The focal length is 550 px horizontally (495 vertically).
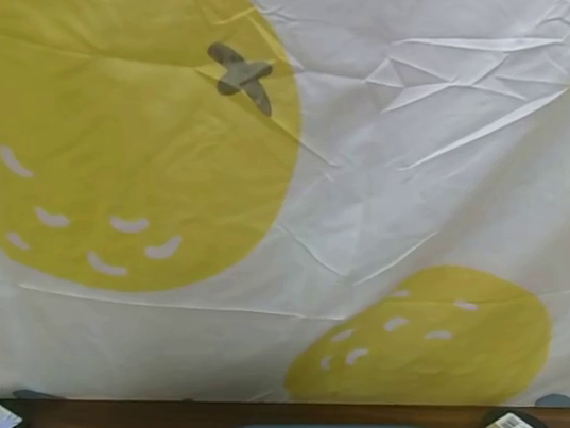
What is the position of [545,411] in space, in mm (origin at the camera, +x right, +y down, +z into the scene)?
(317, 265, 632)

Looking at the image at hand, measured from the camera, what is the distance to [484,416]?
23.61 inches

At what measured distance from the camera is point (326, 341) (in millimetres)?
556

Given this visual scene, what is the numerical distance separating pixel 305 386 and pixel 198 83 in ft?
1.28

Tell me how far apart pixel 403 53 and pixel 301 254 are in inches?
7.95

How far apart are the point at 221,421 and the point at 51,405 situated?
0.20m

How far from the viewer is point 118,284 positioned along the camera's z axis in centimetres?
49.8

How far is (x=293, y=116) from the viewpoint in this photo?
428 mm

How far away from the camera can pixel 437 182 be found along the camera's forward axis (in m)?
0.46

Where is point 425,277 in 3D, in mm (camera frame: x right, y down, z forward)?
(136, 68, 520)

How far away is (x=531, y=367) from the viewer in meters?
0.61

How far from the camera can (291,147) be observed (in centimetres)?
44.4

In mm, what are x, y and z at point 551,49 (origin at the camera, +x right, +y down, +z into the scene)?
(196, -132, 410)

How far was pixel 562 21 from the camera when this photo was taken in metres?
0.40

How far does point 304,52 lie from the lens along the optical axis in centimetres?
41.0

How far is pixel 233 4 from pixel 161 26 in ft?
0.17

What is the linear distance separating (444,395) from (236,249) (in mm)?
344
